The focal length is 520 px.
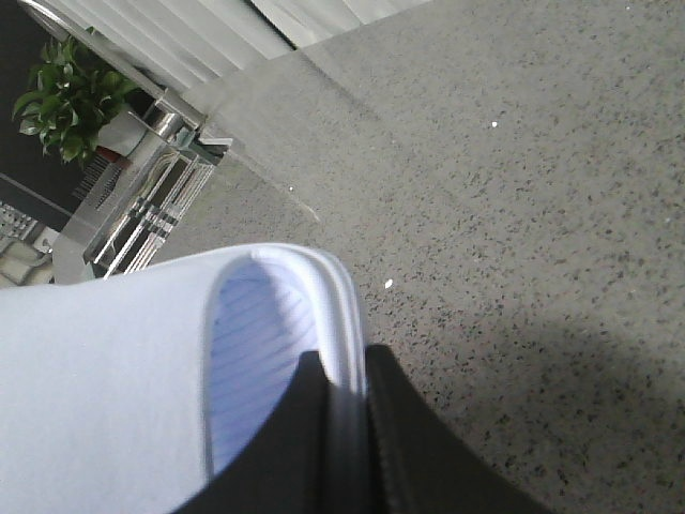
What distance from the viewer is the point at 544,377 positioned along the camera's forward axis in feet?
0.764

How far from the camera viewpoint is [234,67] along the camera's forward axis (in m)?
1.149

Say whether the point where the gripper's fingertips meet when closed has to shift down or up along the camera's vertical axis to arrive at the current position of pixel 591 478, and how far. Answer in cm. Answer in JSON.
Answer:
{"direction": "down", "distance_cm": 5.4}

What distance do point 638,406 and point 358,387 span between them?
0.153 metres

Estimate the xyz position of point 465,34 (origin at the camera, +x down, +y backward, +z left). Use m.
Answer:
(-0.189, -0.472, -0.106)

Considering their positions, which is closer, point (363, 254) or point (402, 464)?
point (402, 464)

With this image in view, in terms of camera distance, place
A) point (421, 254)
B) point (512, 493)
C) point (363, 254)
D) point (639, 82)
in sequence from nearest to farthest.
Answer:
point (512, 493) < point (639, 82) < point (421, 254) < point (363, 254)

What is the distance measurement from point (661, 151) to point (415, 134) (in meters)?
0.210

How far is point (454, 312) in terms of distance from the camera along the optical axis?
11.54 inches

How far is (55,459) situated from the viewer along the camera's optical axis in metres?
0.131

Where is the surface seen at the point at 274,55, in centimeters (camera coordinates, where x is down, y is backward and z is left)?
(-34.8, -95.9, 13.1)

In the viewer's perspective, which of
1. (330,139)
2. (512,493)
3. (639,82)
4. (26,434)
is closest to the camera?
(512,493)

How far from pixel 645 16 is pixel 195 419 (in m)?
0.339

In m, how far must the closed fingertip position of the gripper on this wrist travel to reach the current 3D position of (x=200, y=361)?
0.037

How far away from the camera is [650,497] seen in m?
0.180

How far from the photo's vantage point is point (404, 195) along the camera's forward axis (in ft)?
1.302

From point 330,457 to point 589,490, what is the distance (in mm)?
164

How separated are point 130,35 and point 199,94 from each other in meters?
0.262

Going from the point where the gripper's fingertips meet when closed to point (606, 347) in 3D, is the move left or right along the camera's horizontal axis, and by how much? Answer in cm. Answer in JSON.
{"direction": "right", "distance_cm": 10.8}

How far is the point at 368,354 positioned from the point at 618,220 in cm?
19.1

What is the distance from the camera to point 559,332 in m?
0.240

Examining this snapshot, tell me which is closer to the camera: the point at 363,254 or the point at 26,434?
the point at 26,434

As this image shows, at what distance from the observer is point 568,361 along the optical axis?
0.229m

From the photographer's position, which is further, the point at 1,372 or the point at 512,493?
the point at 1,372

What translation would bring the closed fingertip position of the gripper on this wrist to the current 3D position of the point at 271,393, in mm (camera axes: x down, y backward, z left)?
(10, -30, 22)

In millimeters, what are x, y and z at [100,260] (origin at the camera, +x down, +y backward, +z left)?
(33, -1172, 547)

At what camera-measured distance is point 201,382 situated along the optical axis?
0.123m
